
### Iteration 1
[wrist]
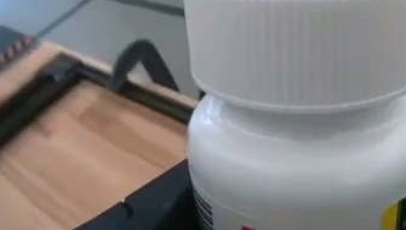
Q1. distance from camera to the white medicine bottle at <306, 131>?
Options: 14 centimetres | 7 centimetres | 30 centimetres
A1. 7 centimetres

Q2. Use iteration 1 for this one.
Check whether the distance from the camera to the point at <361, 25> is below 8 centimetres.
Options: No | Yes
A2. Yes

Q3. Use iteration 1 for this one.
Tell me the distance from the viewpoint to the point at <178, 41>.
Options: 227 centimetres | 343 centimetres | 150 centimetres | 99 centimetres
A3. 227 centimetres


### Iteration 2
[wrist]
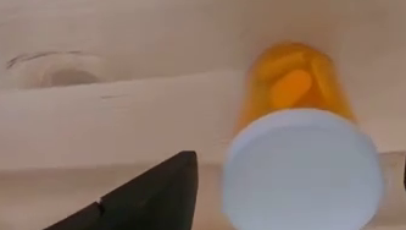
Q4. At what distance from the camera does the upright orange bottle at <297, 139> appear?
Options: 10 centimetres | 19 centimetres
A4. 10 centimetres

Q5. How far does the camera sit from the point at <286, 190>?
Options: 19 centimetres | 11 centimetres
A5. 11 centimetres

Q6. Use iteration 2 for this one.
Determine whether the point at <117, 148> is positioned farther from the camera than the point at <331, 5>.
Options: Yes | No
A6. Yes

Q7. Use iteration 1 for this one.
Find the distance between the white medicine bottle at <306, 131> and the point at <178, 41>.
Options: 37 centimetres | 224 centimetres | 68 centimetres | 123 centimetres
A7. 224 centimetres

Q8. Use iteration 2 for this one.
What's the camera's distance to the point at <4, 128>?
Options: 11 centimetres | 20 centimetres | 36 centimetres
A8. 20 centimetres

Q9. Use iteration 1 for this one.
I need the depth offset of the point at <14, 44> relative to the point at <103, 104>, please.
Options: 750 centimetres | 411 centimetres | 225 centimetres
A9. 225 centimetres

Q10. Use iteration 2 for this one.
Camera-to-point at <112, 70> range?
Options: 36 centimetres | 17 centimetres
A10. 17 centimetres

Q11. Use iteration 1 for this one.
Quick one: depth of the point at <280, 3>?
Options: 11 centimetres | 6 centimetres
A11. 6 centimetres

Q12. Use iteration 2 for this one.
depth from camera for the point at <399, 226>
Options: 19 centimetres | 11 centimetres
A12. 19 centimetres

